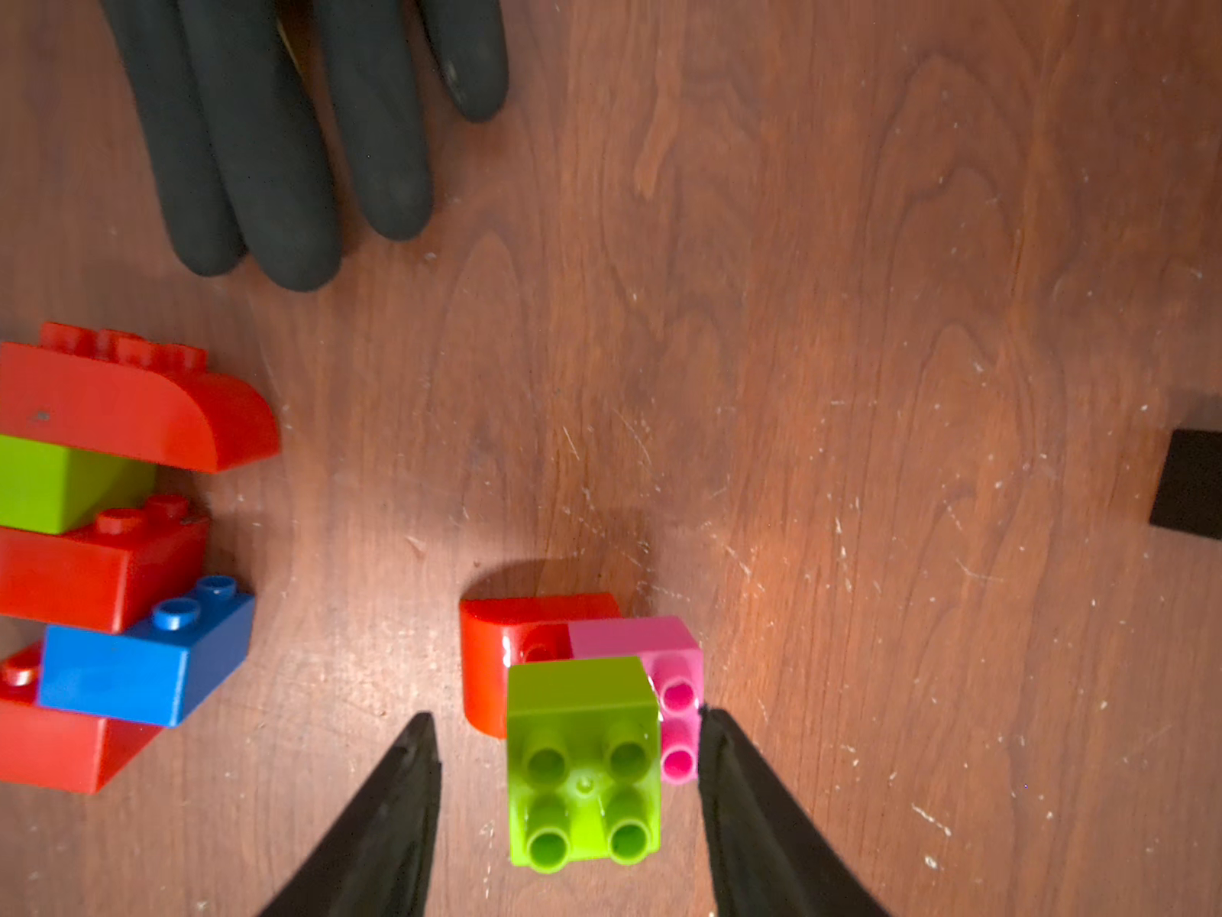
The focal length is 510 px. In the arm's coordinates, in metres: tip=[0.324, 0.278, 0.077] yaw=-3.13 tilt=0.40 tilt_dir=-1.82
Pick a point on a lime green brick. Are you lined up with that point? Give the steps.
Lime green brick: at (582, 763)
Going straight down, the gripper lands at: (577, 739)
Error right in the picture ~ 0.001 m
Error up in the picture ~ -0.004 m
Picture right, in the arm's axes = (cos(yaw), sin(yaw)) = (cos(-3.13), sin(-3.13)) = (-1.000, -0.012)
Picture up, in the arm's axes = (-sin(yaw), cos(yaw)) = (0.012, -1.000)
Move = error right * picture right + error up * picture up = 0.001 * (-1.000, -0.012) + (-0.004) * (0.012, -1.000) = (-0.001, 0.004) m
New position = tip + move = (0.324, 0.278) + (-0.001, 0.004) = (0.323, 0.282) m
Distance to move = sqrt((-0.001)**2 + 0.004**2) = 0.004 m
Lined up (within 0.02 m)? 0.004 < 0.02, so yes
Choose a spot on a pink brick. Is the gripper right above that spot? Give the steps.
Pink brick: at (671, 674)
Going straight down, the gripper lands at: (577, 739)
Error right in the picture ~ 0.025 m
Error up in the picture ~ -0.001 m
Picture right, in the arm's axes = (cos(yaw), sin(yaw)) = (cos(-3.13), sin(-3.13)) = (-1.000, -0.012)
Picture up, in the arm's axes = (-sin(yaw), cos(yaw)) = (0.012, -1.000)
Move = error right * picture right + error up * picture up = 0.025 * (-1.000, -0.012) + (-0.001) * (0.012, -1.000) = (-0.025, 0.001) m
New position = tip + move = (0.324, 0.278) + (-0.025, 0.001) = (0.299, 0.279) m
Distance to move = sqrt((-0.025)**2 + 0.001**2) = 0.025 m
Lined up (within 0.02 m)? 0.025 >= 0.02, so no
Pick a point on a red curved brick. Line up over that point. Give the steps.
Red curved brick: at (493, 659)
Going straight down, the gripper lands at: (577, 739)
Error right in the picture ~ -0.018 m
Error up in the picture ~ -0.007 m (measured in the arm's xy plane; from this camera angle, the point appears above the landing spot)
Picture right, in the arm's axes = (cos(yaw), sin(yaw)) = (cos(-3.13), sin(-3.13)) = (-1.000, -0.012)
Picture up, in the arm's axes = (-sin(yaw), cos(yaw)) = (0.012, -1.000)
Move = error right * picture right + error up * picture up = -0.018 * (-1.000, -0.012) + (-0.007) * (0.012, -1.000) = (0.018, 0.007) m
New position = tip + move = (0.324, 0.278) + (0.018, 0.007) = (0.342, 0.285) m
Distance to move = sqrt(0.018**2 + 0.007**2) = 0.019 m
Lined up already (within 0.02 m)? 0.019 < 0.02, so yes
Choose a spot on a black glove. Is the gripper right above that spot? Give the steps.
Black glove: at (279, 144)
Going straight down, the gripper lands at: (577, 739)
Error right in the picture ~ -0.068 m
Error up in the picture ~ 0.115 m
Picture right, in the arm's axes = (cos(yaw), sin(yaw)) = (cos(-3.13), sin(-3.13)) = (-1.000, -0.012)
Picture up, in the arm's axes = (-sin(yaw), cos(yaw)) = (0.012, -1.000)
Move = error right * picture right + error up * picture up = -0.068 * (-1.000, -0.012) + 0.115 * (0.012, -1.000) = (0.069, -0.114) m
New position = tip + move = (0.324, 0.278) + (0.069, -0.114) = (0.393, 0.164) m
Distance to move = sqrt(0.069**2 + (-0.114)**2) = 0.133 m
Lined up (within 0.02 m)? 0.133 >= 0.02, so no
